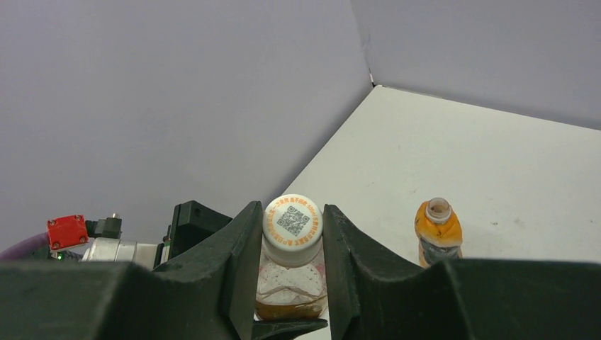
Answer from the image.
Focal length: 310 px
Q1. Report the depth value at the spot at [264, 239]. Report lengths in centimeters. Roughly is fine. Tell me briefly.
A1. The spot at [264, 239] lies at roughly 14 centimeters from the camera.

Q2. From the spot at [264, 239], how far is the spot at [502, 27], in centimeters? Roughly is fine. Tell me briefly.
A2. The Euclidean distance from the spot at [264, 239] to the spot at [502, 27] measures 67 centimeters.

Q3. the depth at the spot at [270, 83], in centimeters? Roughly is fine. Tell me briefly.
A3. From where the picture was taken, the spot at [270, 83] is about 67 centimeters away.

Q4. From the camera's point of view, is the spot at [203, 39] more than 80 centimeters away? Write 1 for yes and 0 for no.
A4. 0

